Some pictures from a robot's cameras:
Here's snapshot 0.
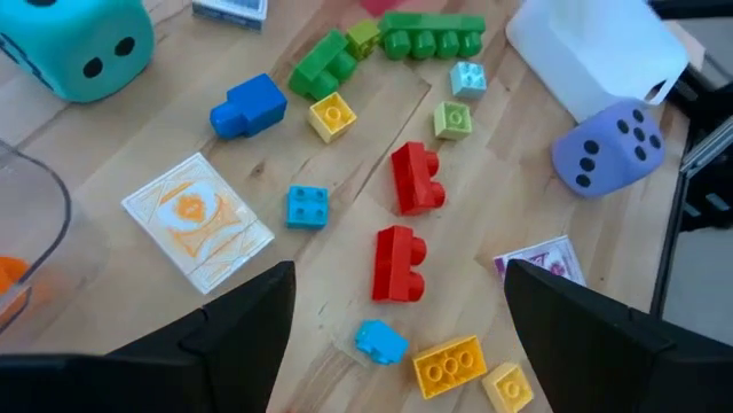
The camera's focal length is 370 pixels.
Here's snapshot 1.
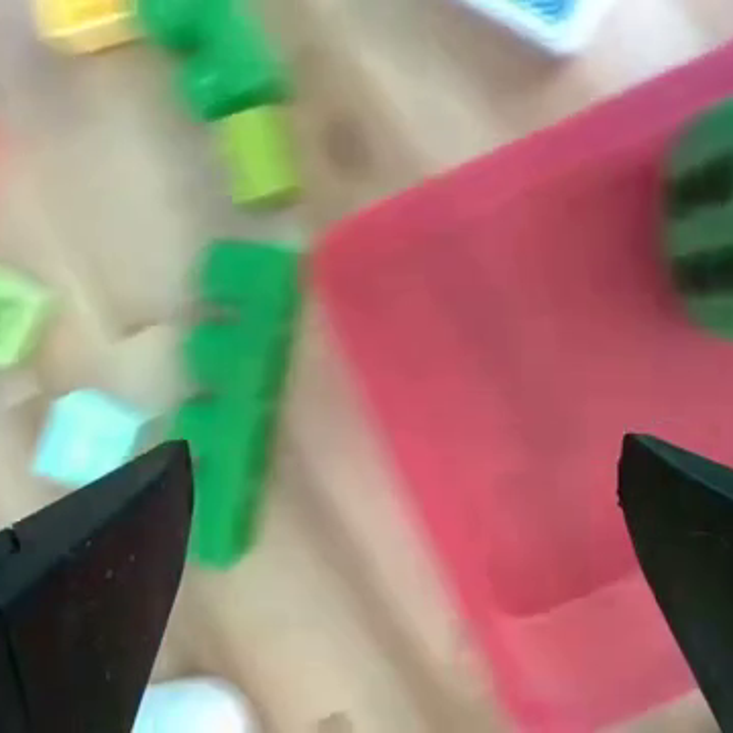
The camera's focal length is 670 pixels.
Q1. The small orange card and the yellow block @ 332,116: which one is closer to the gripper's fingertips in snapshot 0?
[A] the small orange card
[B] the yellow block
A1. A

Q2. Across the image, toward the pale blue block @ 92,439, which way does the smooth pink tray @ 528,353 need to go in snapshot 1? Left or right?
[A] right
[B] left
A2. B

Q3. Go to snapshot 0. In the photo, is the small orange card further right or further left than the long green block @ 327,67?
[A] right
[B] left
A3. B

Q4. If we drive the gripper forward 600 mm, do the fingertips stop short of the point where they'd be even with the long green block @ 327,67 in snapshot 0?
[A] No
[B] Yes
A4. A

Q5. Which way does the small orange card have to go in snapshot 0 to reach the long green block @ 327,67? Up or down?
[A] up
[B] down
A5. A

